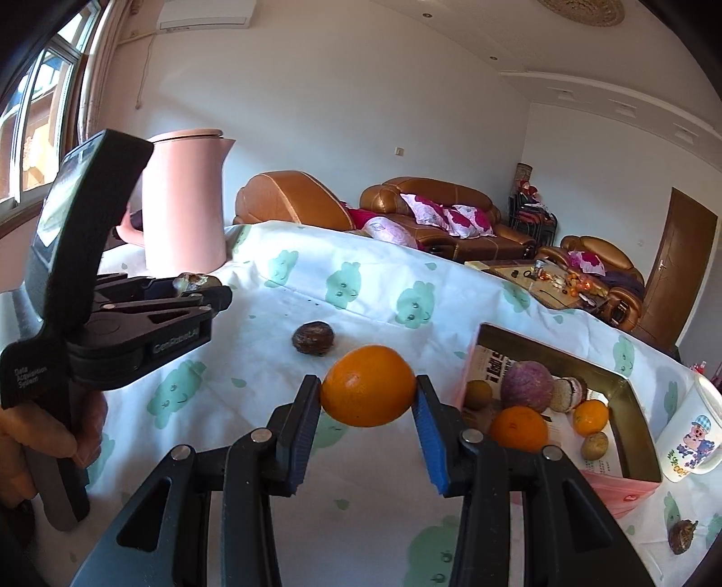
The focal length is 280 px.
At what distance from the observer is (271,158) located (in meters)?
1.979

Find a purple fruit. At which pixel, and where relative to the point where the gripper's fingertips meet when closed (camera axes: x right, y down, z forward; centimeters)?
(527, 384), offset (12.7, 2.1, 5.6)

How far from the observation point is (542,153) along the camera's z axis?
3216mm

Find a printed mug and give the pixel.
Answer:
[690, 433]

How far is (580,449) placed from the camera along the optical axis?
0.169 metres

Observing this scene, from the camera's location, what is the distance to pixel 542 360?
24.1 centimetres

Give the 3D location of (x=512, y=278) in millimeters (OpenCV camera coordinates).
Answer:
(914, -197, 1523)

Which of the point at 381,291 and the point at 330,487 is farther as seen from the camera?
the point at 381,291

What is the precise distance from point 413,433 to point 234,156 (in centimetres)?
235.8

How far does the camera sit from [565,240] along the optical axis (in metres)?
3.027

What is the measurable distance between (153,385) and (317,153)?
248.2 cm

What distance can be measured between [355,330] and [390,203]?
7.725 ft

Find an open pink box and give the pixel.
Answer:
[631, 485]

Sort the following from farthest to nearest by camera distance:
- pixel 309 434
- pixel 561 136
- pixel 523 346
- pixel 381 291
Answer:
pixel 561 136
pixel 381 291
pixel 523 346
pixel 309 434

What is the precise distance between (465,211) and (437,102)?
1.365 meters

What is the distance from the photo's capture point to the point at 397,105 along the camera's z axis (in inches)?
88.59

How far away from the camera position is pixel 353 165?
2.400 m

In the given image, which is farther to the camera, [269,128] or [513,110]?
[513,110]

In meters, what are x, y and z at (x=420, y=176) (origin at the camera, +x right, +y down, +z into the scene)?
(0.644, -1.521, 2.844)

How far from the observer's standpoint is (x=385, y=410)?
0.101 meters
